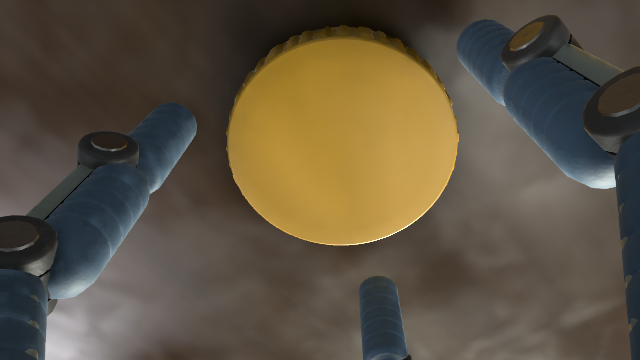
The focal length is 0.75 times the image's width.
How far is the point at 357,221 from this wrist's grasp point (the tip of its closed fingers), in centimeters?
3.3

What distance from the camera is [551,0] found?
0.165 metres

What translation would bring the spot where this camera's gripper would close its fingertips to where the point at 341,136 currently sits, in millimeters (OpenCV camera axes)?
(0, -13, 9)

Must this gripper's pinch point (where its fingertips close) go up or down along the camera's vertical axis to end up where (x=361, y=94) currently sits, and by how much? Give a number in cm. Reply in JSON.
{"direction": "up", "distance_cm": 2.7}

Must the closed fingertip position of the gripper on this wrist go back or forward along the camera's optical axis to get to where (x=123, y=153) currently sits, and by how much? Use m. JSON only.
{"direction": "back", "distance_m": 0.042}

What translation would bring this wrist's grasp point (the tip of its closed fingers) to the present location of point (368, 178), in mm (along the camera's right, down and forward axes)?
(11, 2, 17)

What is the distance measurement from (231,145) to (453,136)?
0.264 feet

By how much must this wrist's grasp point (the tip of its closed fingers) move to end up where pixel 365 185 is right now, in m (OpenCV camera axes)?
(0.010, 0.004, 0.018)

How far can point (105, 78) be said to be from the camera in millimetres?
183

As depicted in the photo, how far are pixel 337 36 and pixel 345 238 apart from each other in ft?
0.264

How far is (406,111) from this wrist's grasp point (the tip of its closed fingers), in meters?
0.031

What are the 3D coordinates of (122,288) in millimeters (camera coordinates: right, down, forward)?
(-95, 52, 234)

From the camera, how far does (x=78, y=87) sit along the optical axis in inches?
7.29

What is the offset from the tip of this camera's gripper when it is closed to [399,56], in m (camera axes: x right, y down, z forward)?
(0.019, -0.039, -0.006)

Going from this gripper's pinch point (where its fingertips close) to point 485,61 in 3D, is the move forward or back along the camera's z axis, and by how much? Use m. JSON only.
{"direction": "back", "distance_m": 0.042}

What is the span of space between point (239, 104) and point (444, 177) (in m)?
0.080

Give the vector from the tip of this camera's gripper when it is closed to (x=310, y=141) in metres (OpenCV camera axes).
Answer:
(-0.011, -0.012, 0.010)

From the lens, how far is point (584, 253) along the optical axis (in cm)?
21.6

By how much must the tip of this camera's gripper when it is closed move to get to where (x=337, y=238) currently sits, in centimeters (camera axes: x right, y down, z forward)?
(-0.1, 2.6, 3.1)

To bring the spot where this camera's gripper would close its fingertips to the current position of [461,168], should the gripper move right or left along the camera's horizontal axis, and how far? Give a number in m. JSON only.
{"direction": "right", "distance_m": 0.050}
